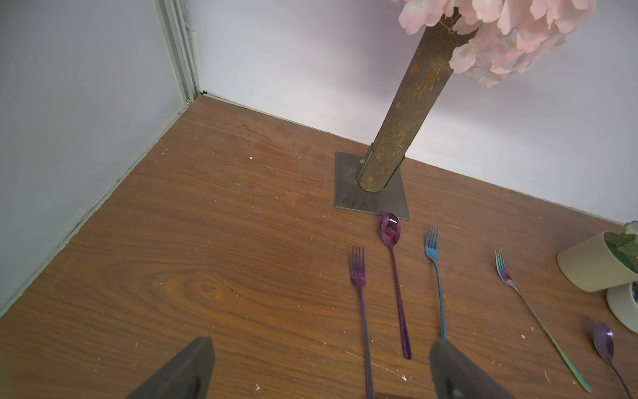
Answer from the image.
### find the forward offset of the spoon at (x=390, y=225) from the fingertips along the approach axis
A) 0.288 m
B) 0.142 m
A) 0.288 m

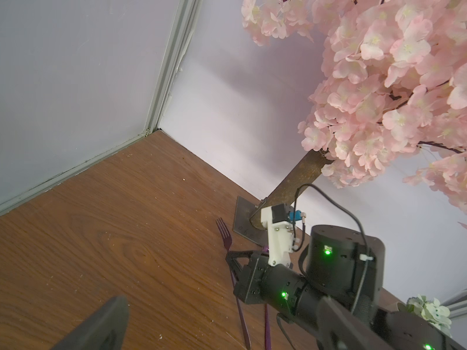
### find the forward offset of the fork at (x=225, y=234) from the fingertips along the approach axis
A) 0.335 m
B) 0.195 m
A) 0.335 m

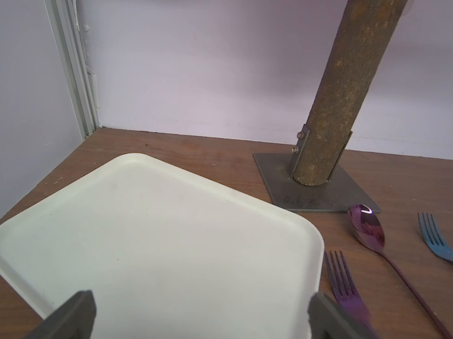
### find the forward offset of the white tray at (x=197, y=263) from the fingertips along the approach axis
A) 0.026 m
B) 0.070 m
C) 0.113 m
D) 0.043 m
C) 0.113 m

